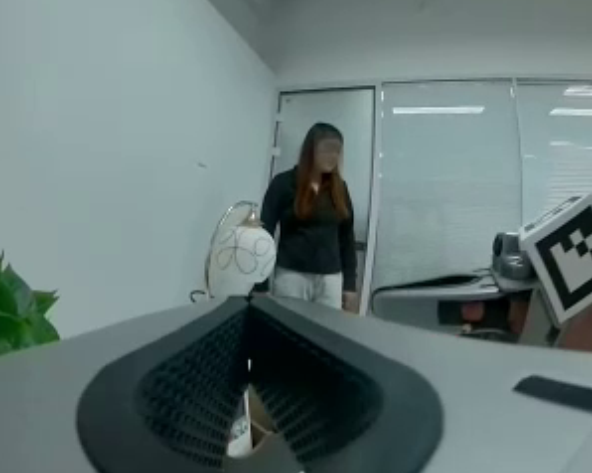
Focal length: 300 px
The spot at pixel (x=72, y=90) — depth in metres? Number only.
0.89
From where this photo was taken, how far away is the spot at pixel (x=507, y=20) in metres? Number only.
1.86
Of the spot at pixel (x=481, y=80) and the spot at pixel (x=344, y=50), which lies nearer to the camera?
spot at pixel (x=481, y=80)
Give me the depth of the spot at pixel (x=364, y=245). In metres, please. Number only.
2.37
Give me the range from the camera to the spot at pixel (x=334, y=44). In metres, please. Number only.
2.38
